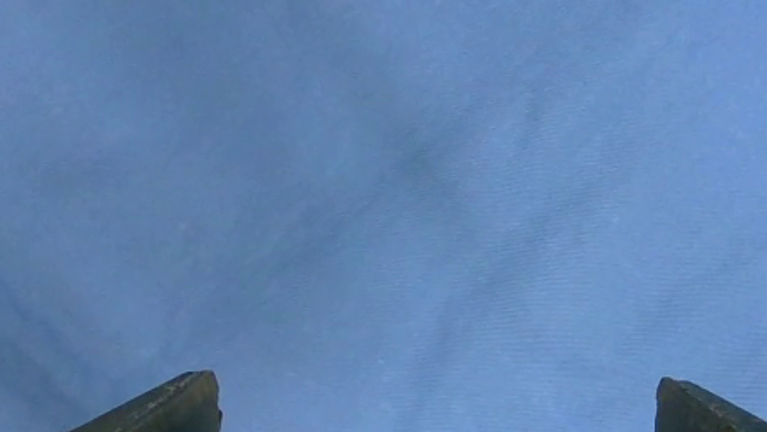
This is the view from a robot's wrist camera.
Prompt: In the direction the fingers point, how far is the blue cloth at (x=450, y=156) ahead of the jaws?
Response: Around 4.6 inches forward.

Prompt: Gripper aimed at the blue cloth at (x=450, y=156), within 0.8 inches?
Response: No.

